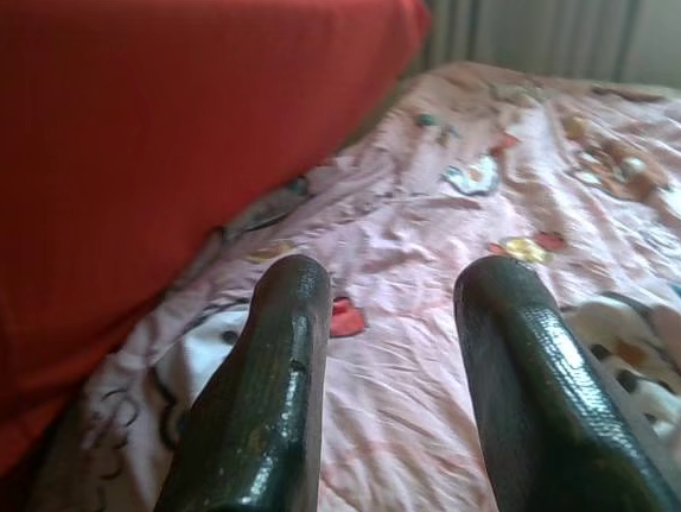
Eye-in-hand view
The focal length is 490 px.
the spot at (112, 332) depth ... 564 millimeters
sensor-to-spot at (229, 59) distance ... 382 millimeters
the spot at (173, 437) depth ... 468 millimeters
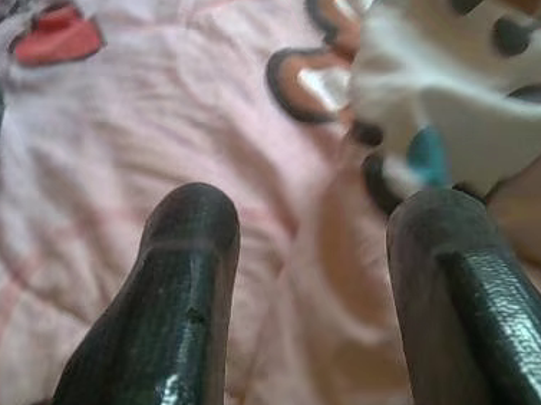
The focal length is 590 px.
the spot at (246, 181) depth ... 326 millimeters
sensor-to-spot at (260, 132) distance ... 352 millimeters
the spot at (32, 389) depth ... 266 millimeters
